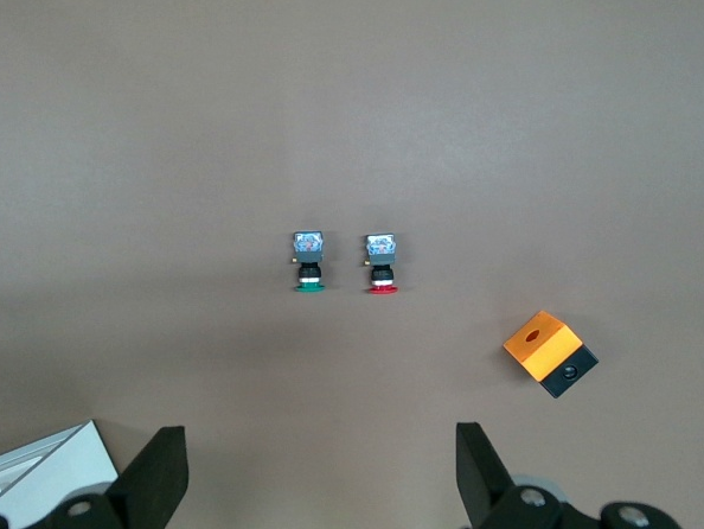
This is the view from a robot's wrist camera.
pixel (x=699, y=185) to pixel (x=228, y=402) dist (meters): 0.702
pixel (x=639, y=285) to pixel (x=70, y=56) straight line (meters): 0.806
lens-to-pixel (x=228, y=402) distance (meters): 0.648
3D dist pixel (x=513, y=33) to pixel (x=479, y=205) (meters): 0.217
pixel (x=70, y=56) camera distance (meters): 0.580
